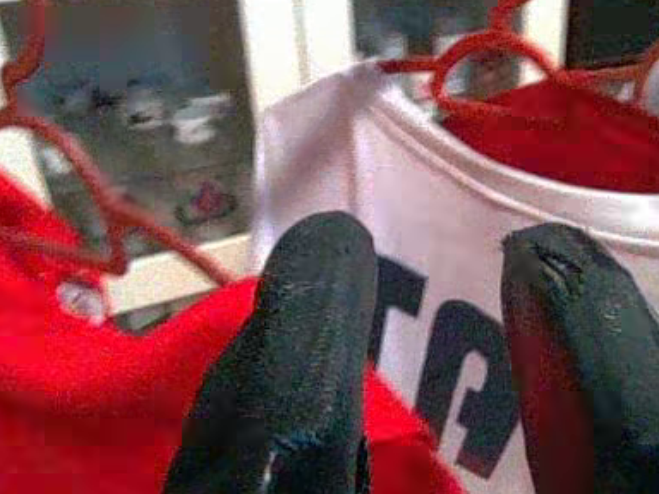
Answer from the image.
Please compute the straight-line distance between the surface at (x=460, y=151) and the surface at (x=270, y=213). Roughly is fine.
155mm
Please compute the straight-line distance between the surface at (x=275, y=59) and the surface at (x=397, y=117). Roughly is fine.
473mm
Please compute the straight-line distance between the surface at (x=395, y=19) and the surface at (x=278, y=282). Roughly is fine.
831mm
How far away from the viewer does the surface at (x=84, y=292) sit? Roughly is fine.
317mm
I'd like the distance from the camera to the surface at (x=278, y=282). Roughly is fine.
80mm
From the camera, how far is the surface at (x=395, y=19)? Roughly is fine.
854mm
